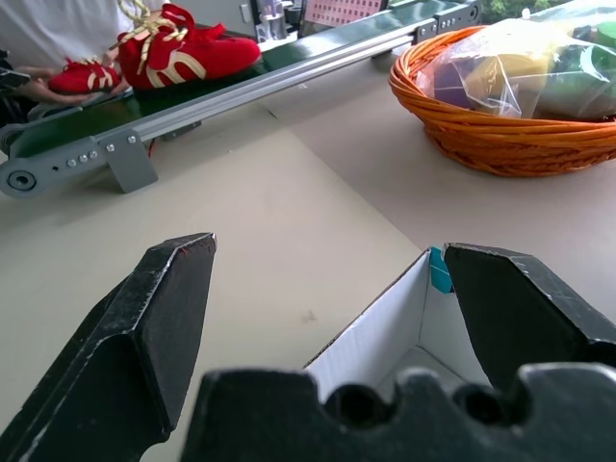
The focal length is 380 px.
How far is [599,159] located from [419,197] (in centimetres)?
14.7

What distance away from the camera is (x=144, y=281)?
69 millimetres

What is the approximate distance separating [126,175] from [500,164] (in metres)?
0.366

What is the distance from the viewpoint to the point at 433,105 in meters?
0.326

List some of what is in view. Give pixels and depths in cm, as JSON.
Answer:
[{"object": "shoes", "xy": [182, 50], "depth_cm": 41.3}]

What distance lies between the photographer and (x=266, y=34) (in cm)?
110.3

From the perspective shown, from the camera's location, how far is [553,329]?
63 mm

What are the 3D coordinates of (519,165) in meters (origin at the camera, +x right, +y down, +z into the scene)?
(0.190, -0.057, 0.334)

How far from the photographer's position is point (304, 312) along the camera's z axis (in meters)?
0.267

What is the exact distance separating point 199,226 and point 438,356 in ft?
0.765

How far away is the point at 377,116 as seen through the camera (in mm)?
483

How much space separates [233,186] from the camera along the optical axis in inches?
15.85

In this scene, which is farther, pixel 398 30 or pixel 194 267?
pixel 398 30

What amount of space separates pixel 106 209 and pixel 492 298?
0.395 meters

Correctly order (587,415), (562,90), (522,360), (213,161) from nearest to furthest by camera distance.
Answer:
(587,415) < (522,360) < (562,90) < (213,161)

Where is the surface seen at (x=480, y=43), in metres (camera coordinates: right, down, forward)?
(0.166, -0.174, 0.353)

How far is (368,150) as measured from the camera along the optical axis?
1.386ft

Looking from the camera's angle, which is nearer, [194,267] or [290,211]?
[194,267]
